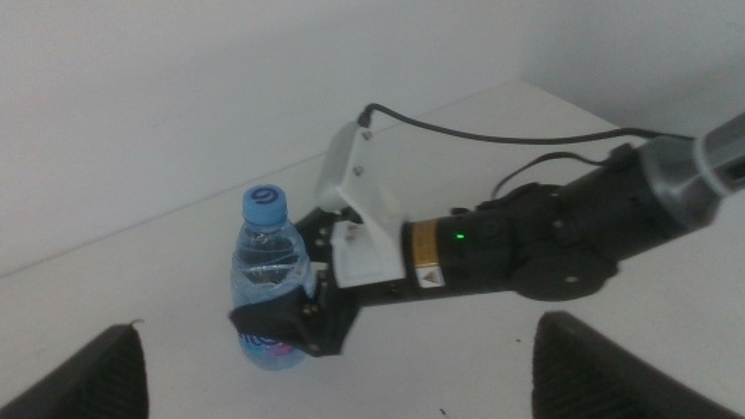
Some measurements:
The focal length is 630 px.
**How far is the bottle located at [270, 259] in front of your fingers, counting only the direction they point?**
305 mm

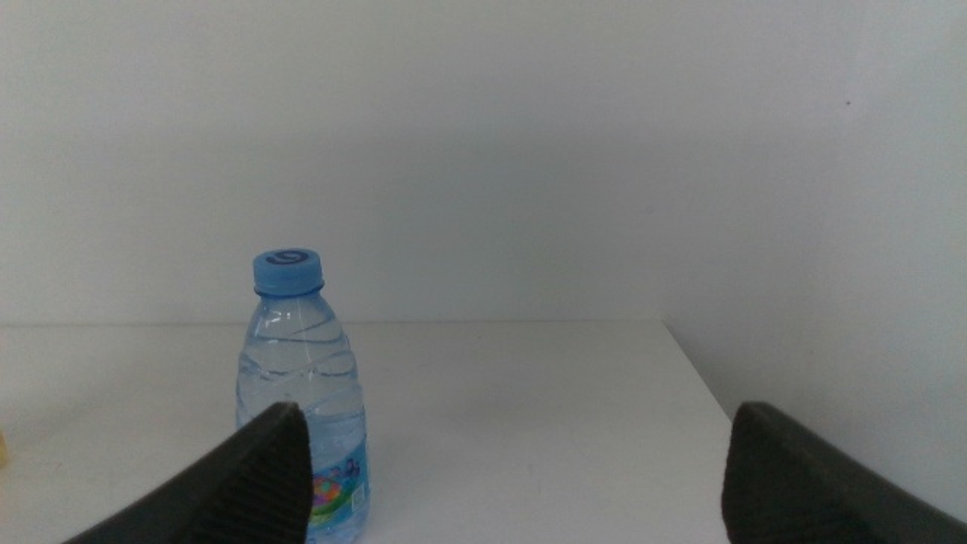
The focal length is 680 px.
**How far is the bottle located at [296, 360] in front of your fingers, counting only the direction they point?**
188 mm

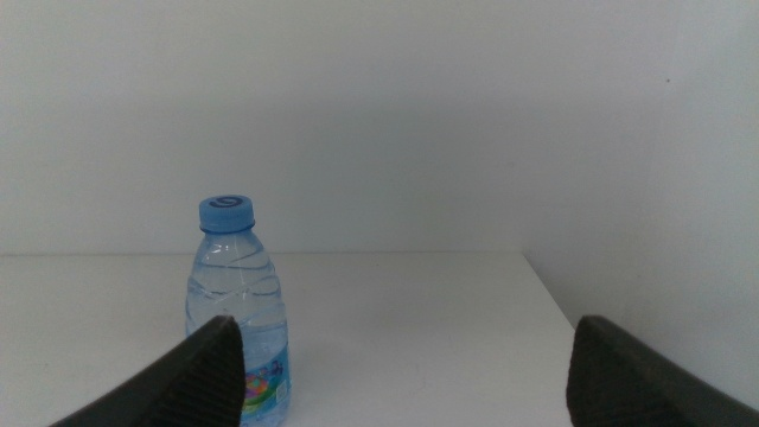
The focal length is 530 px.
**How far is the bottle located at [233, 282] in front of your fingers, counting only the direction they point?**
187 mm

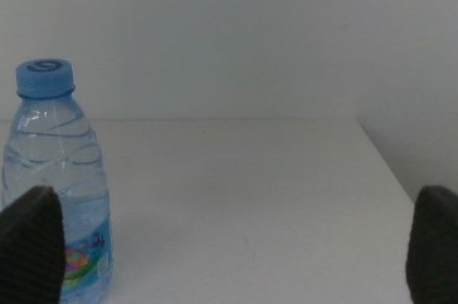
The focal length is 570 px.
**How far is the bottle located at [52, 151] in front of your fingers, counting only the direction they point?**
188 mm

